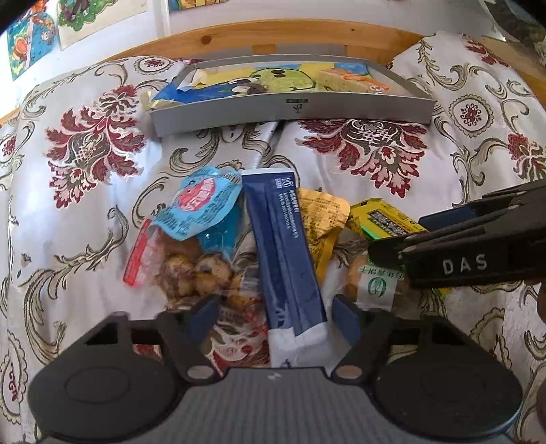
Estimate depth: the green-and-white pack at (375,283). In centimetres, please. Answer in JSON. Answer: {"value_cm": 15.4}
If you measured straight from the surface at (413,330) to the grey tray at (293,106) with a ruler, what would you get, in centimetres? Answer in JSON. Answer: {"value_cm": 24.5}
Quick one: depth of the light blue pouch at (198,204), in centimetres? Answer in JSON. Answer: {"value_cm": 18.8}
Let me know the depth of the wooden rail at (273,34). In centimetres, please. Answer in JSON. Answer: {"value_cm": 36.2}
